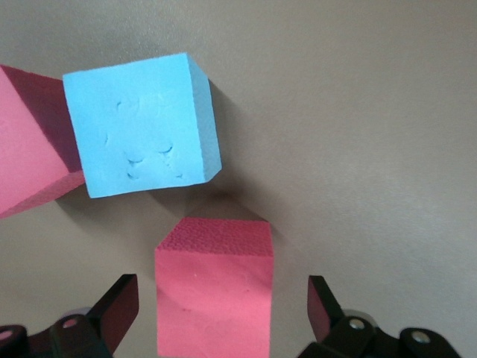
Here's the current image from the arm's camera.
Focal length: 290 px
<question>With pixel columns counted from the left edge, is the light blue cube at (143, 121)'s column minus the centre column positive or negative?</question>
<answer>Negative</answer>
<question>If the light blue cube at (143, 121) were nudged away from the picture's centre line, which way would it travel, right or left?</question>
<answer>Left</answer>
